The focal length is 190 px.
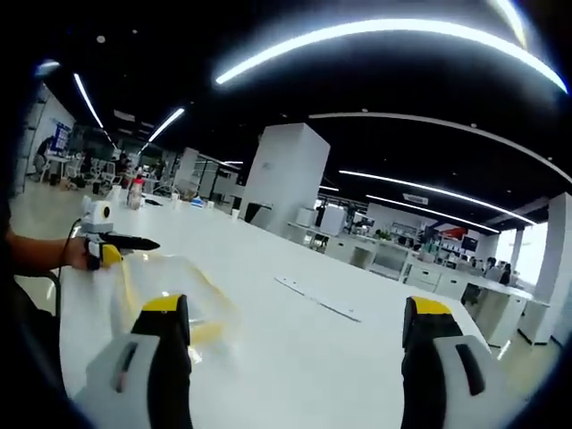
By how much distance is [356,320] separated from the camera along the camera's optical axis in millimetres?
413

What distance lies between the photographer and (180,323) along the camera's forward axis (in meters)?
0.068

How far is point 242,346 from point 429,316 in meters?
0.272

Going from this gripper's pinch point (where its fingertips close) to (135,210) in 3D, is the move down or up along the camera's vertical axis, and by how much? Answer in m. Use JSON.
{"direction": "up", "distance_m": 0.095}

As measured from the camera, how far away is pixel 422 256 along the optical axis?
2461 mm

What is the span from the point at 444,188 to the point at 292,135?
388.6cm

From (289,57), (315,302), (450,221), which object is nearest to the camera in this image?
(315,302)

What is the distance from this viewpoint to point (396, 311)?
49.9 cm

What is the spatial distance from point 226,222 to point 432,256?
293.9cm

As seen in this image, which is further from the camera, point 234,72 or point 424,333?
point 234,72

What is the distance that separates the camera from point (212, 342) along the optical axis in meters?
0.220

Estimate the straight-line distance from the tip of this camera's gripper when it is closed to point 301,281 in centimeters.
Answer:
50.7

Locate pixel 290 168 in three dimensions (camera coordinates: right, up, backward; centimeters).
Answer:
(-11.3, 86.3, -322.8)

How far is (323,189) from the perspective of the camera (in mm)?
5650

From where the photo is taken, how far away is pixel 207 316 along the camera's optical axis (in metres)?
0.280

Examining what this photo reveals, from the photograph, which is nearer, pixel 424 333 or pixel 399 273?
pixel 424 333

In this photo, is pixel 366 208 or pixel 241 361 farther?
pixel 366 208

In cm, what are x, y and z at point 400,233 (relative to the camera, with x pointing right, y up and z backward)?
(307.7, -46.8, -496.7)

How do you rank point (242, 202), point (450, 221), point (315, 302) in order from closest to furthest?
point (315, 302), point (242, 202), point (450, 221)

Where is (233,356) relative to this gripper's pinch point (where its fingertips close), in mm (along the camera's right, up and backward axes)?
(-103, -146, -81)

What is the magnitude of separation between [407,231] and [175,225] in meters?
5.626

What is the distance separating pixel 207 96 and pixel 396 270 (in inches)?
172.18

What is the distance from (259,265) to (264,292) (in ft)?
0.674

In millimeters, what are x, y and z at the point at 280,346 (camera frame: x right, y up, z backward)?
(-28, -217, -264)

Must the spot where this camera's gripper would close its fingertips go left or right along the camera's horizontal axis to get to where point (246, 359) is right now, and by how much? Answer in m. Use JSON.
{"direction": "left", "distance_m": 0.084}

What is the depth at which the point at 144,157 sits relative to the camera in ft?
14.413

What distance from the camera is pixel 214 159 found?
17.255 ft
